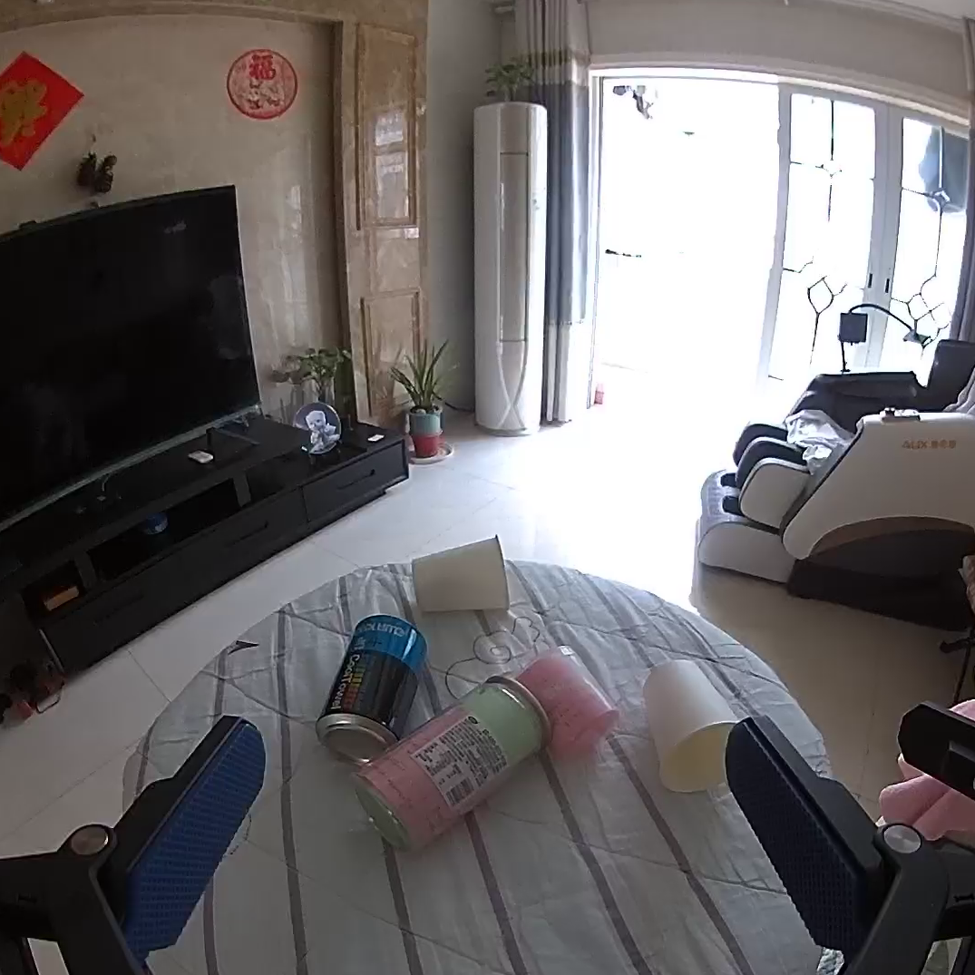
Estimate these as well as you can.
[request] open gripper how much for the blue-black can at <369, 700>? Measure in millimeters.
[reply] 59 mm
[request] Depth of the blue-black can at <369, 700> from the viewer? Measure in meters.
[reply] 0.385 m
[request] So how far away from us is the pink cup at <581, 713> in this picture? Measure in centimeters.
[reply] 38.8 cm
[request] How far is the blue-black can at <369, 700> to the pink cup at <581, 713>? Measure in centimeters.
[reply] 15.2 cm
